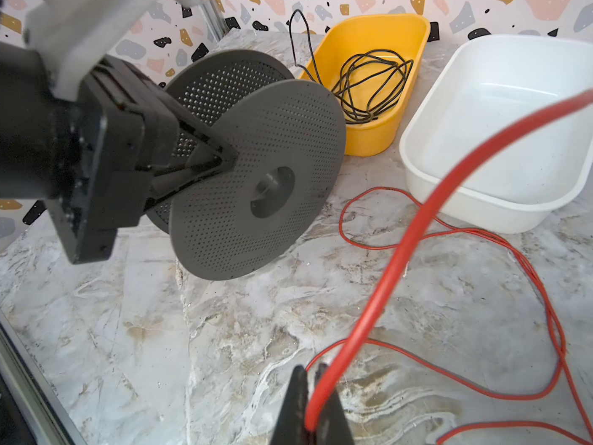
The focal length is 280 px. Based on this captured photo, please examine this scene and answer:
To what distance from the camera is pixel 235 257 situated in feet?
0.874

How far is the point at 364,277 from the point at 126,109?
0.854 ft

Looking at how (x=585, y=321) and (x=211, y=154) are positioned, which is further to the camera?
(x=585, y=321)

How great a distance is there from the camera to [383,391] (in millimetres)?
253

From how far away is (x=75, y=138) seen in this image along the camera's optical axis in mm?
121

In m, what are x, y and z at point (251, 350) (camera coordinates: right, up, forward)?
(-0.047, -0.127, 0.307)

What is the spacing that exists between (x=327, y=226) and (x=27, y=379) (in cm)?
41.2

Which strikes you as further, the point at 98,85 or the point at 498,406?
the point at 498,406

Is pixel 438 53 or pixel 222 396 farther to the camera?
pixel 438 53

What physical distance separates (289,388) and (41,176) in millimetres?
123

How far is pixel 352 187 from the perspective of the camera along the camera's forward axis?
375 mm

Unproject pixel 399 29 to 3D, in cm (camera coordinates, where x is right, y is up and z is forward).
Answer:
(16.6, 29.1, 44.4)

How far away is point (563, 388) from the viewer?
8.58 inches

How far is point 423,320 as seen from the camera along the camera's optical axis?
0.893 ft

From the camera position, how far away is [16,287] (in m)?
0.466

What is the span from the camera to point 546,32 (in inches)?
15.92

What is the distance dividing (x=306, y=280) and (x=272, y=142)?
165 mm
